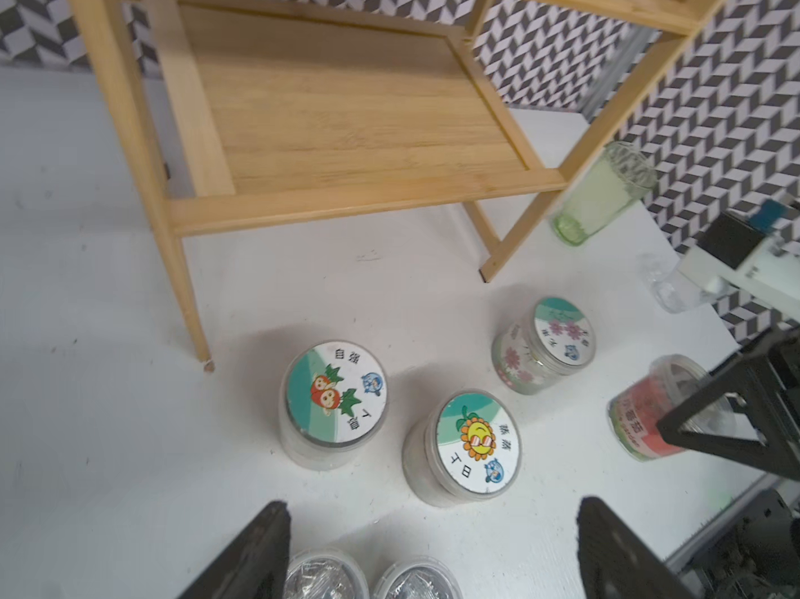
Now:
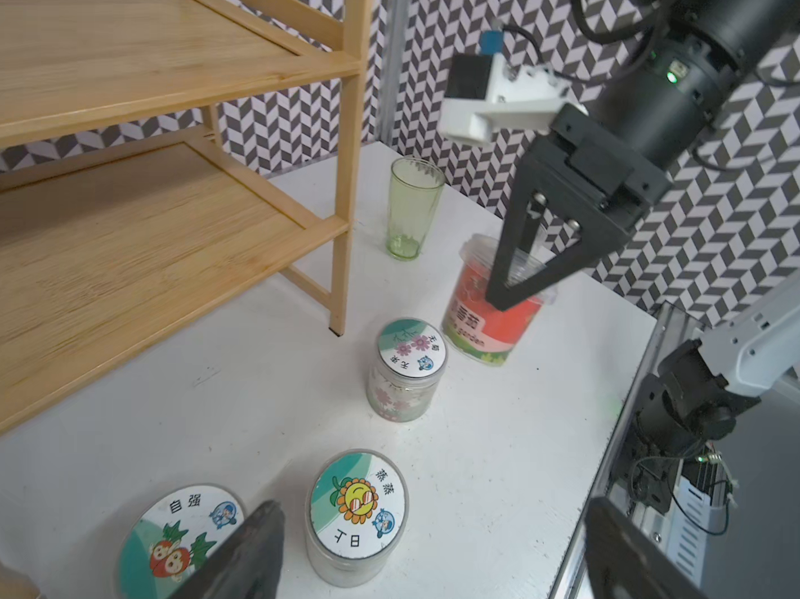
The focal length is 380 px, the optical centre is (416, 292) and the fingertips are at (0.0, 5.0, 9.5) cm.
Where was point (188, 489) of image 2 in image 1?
[352, 345]
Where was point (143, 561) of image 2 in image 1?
[307, 383]
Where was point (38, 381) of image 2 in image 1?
[305, 196]
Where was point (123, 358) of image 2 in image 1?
[364, 211]
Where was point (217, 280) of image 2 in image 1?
[446, 180]
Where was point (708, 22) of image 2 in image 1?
out of view
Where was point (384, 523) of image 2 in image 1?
[494, 472]
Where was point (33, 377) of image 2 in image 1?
[302, 191]
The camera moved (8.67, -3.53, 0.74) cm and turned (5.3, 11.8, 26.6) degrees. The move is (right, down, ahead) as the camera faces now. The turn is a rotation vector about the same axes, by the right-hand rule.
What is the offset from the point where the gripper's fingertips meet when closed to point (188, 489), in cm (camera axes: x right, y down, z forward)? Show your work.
Same point in image 1: (352, 345)
Lens distortion: small
Without the rotation = (352, 345) rotated by (-5.3, -11.8, -26.6) degrees = (310, 428)
Parallax in x = 310 − 188 = 122 px
Pixels from centre = 310 − 416 = -106 px
Depth = (focal length × move right − pixels from centre × move ahead) ÷ parallax = (380 × 8.67 − (-106) × 0.74) ÷ 122 = (3294.6 − (-78.44)) ÷ 122 = 3373.04 ÷ 122 = 27.6 cm
Right of the camera ≈ -16.8 cm
Down from the camera ≈ 13.4 cm
From the fingertips = (right, down, depth) − fingertips = (-16.8, 13.4, 27.6) − (0.0, 5.0, 9.5) = (-16.8, 8.4, 18.1) cm
Between the fingers? no
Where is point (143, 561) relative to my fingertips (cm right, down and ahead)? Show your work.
Same point in image 1: (307, 383)
Lens distortion: small
Without the rotation = (307, 383) rotated by (-5.3, -11.8, -26.6) degrees = (282, 491)
Parallax in x = 282 − 143 = 139 px
Pixels from centre = 282 − 416 = -134 px
Depth = (focal length × move right − pixels from centre × move ahead) ÷ parallax = (380 × 8.67 − (-134) × 0.74) ÷ 139 = (3294.6 − (-99.16)) ÷ 139 = 3393.76 ÷ 139 = 24.4 cm
Right of the camera ≈ -17.8 cm
Down from the camera ≈ 16.2 cm
From the fingertips = (right, down, depth) − fingertips = (-17.8, 16.2, 24.4) − (0.0, 5.0, 9.5) = (-17.8, 11.2, 14.9) cm
Between the fingers? no
